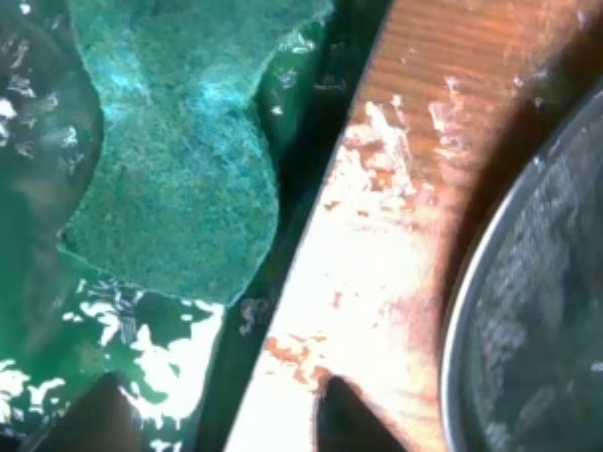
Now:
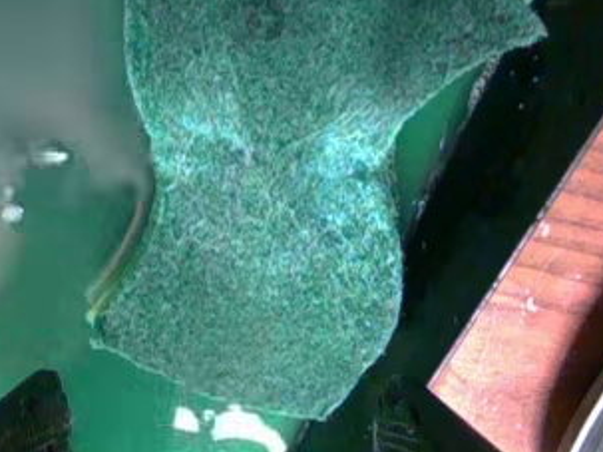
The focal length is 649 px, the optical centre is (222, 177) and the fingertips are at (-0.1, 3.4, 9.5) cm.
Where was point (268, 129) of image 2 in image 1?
[159, 77]
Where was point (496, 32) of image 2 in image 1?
[304, 8]
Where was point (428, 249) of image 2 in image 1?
[296, 168]
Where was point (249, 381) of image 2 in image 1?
[171, 275]
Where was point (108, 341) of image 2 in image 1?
[70, 247]
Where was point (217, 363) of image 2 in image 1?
[146, 260]
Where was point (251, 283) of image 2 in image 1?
[162, 194]
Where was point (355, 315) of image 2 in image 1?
[244, 219]
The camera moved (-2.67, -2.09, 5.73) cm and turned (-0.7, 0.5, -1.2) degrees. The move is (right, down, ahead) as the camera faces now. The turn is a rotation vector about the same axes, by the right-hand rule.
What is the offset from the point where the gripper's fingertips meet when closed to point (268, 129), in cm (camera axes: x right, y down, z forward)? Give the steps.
In image 1: (159, 77)
Lens distortion: small
Corrected for the turn = (159, 77) rotated by (0.7, -0.5, 1.2) degrees = (155, 67)
Disparity in x = 155 - 268 = -113 px
Pixels from centre = 155 - 222 = -67 px
Depth = (focal length · move right - pixels from centre · move ahead) / disparity = (649 · (-2.67) - (-67) · 5.73) / (-113) = (-1732.83 - (-383.91)) / (-113) = -1348.92 / (-113) = 11.9 cm
Right of the camera = (x - centre x) · depth / focal length = (268 - 222) · 11.9 / 649 = 0.8 cm
Down from the camera = (y - centre y) · depth / focal length = (129 - 177) · 11.9 / 649 = -0.9 cm
From the fingertips = (right, down, depth) - fingertips = (0.8, -0.9, 11.9) - (-0.1, 3.4, 9.5) = (0.9, -4.3, 2.4) cm
Would closing now pinch that exact spot? no
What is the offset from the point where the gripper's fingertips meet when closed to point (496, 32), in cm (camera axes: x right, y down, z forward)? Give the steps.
In image 1: (304, 8)
Lens distortion: small
Corrected for the turn = (304, 8) rotated by (0.7, -0.5, 1.2) degrees = (302, 1)
Disparity in x = 302 - 496 = -194 px
Pixels from centre = 302 - 222 = 80 px
Depth = (focal length · move right - pixels from centre · move ahead) / disparity = (649 · (-2.67) - 80 · 5.73) / (-194) = (-1732.83 - 458.4) / (-194) = -2191.23 / (-194) = 11.3 cm
Right of the camera = (x - centre x) · depth / focal length = (496 - 222) · 11.3 / 649 = 4.8 cm
Down from the camera = (y - centre y) · depth / focal length = (32 - 177) · 11.3 / 649 = -2.5 cm
From the fingertips = (right, down, depth) - fingertips = (4.8, -2.5, 11.3) - (-0.1, 3.4, 9.5) = (4.9, -5.9, 1.8) cm
Would closing now pinch that exact spot? no
